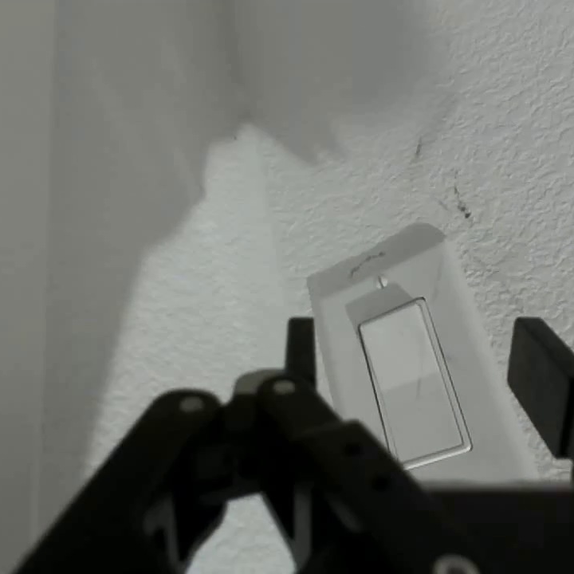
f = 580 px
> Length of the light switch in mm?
65 millimetres
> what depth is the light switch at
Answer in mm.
244 millimetres
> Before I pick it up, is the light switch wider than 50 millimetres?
nope
